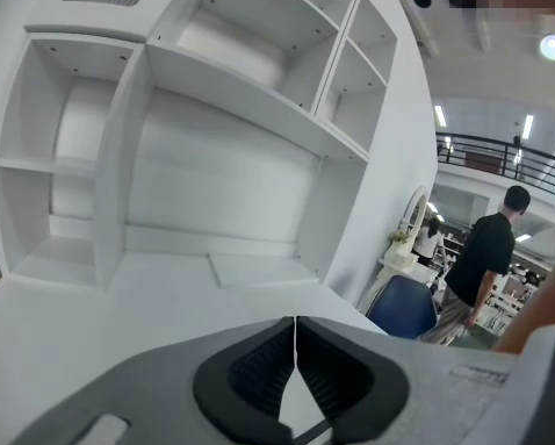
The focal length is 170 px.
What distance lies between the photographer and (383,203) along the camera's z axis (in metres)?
1.206

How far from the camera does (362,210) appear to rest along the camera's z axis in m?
1.070

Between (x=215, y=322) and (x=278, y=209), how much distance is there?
19.61 inches

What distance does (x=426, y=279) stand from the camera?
1.270 m

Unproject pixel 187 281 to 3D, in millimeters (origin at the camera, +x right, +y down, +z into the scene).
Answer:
(-256, 163, 460)

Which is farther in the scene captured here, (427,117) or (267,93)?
(427,117)

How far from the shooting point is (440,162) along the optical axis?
340.6cm

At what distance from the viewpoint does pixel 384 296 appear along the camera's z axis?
0.872 meters

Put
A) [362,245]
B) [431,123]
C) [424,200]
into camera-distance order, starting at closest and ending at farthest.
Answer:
[362,245]
[431,123]
[424,200]

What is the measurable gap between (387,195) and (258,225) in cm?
106.4

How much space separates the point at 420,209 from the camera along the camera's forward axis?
68.53 inches

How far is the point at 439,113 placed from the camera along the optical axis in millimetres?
3289

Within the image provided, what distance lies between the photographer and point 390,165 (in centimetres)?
109.7

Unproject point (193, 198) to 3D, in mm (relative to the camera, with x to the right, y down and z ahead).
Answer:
(-283, -83, 570)

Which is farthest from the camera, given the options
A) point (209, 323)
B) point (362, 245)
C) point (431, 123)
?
point (431, 123)

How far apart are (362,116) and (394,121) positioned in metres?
0.663

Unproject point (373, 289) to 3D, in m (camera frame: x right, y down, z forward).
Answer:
(0.916, 0.652, 1.467)

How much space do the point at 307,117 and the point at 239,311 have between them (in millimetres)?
523

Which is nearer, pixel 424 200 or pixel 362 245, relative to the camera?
pixel 362 245

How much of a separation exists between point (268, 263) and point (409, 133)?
1.499 meters

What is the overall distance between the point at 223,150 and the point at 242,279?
0.427 meters

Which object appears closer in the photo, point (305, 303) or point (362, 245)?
point (305, 303)

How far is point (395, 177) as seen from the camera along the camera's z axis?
46.65 inches
